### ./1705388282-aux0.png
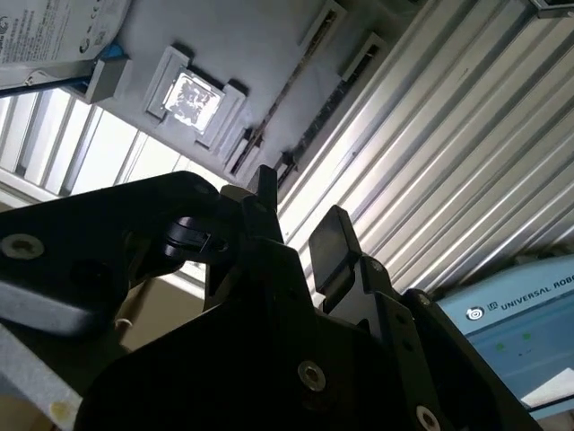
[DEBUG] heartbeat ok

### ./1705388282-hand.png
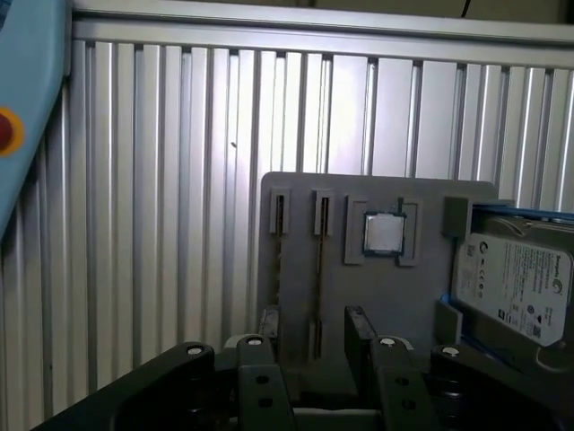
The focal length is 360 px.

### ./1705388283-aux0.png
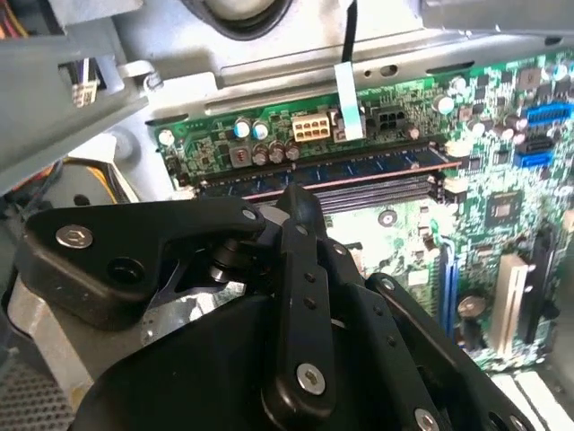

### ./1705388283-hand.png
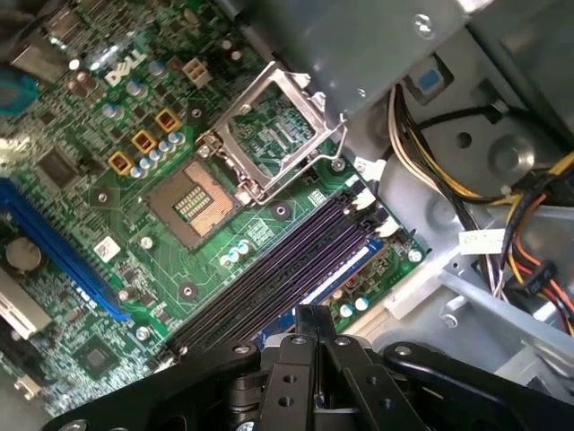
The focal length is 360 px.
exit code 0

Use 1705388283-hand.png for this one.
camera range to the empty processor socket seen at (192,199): 210 millimetres
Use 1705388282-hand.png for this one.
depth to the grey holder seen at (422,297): 314 millimetres
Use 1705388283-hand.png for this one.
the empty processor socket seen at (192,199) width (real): 42 millimetres
